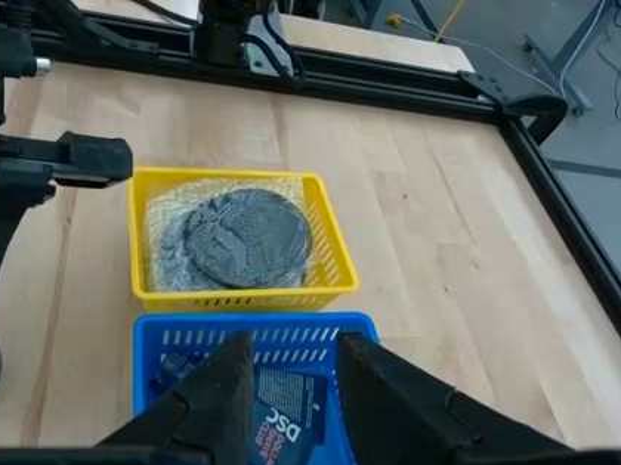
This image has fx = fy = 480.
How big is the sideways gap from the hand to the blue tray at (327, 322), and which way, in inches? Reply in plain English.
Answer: The lateral offset of the blue tray at (327, 322) from the gripper fingertips is 1.6 in right.
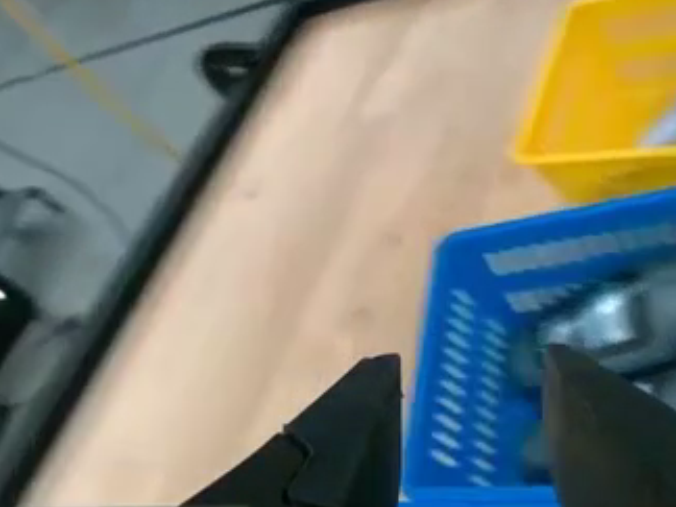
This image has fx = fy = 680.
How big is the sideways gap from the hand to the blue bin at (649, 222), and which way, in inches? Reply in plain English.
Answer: The lateral offset of the blue bin at (649, 222) from the gripper fingertips is 3.2 in right.
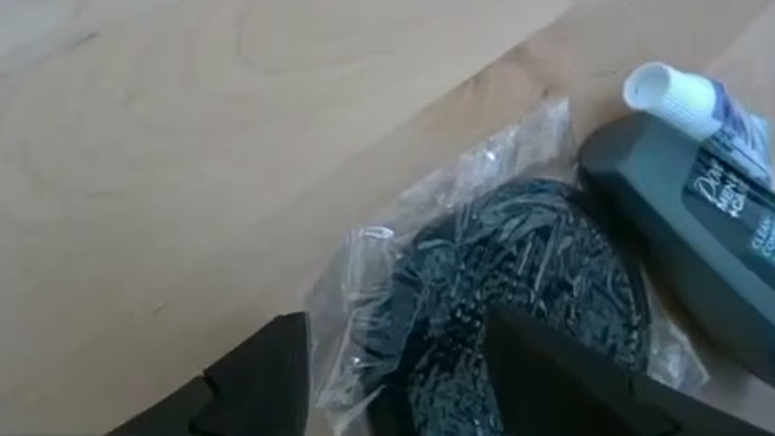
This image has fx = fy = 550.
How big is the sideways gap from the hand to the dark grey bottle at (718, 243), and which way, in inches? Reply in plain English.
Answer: The lateral offset of the dark grey bottle at (718, 243) from the gripper fingertips is 3.5 in right.
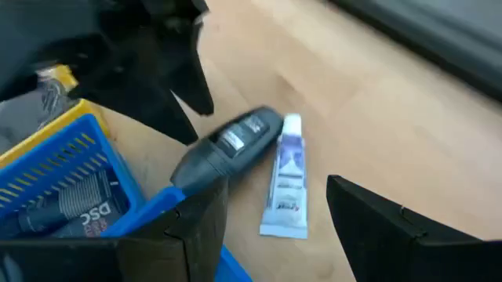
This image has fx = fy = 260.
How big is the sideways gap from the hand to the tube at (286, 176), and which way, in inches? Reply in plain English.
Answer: The lateral offset of the tube at (286, 176) from the gripper fingertips is 0.7 in right.
